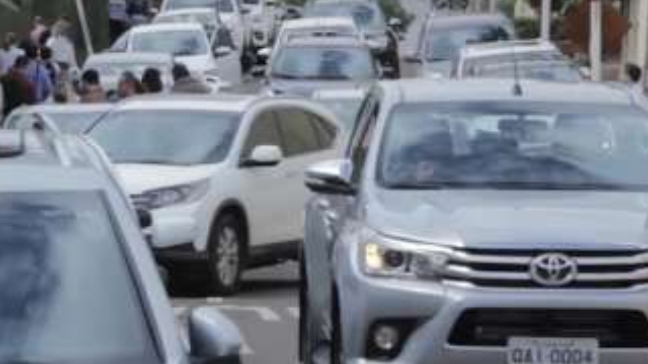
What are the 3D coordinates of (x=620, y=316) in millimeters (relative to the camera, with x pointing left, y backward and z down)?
(-1355, -12306, 615)

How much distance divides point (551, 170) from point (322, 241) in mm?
1510

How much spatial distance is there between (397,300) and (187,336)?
447 centimetres

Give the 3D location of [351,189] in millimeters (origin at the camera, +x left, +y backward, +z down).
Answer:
(-138, -13581, 36)

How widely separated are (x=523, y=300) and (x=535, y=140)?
1.62 meters

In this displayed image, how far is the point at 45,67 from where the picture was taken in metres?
37.6

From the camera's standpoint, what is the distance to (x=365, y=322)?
1236 cm

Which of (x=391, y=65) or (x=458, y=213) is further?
(x=391, y=65)

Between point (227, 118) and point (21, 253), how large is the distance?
16474 mm

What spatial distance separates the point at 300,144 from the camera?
2527 centimetres

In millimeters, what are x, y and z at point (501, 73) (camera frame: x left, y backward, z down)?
(-2275, -34560, -1392)

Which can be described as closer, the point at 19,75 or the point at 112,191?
the point at 112,191

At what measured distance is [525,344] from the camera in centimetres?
1222

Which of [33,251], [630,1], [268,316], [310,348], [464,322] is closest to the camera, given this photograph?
[33,251]

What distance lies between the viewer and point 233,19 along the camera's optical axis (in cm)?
5975

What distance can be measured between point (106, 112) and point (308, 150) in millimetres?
2036

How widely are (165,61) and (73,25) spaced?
1963 centimetres

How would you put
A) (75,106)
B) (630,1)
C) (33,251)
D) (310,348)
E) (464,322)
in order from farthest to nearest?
1. (630,1)
2. (75,106)
3. (310,348)
4. (464,322)
5. (33,251)

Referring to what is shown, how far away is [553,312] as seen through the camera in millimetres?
12257

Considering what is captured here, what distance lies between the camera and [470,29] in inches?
1903

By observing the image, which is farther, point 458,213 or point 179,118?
point 179,118

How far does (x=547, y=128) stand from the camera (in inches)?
542

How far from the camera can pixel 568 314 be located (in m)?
12.3
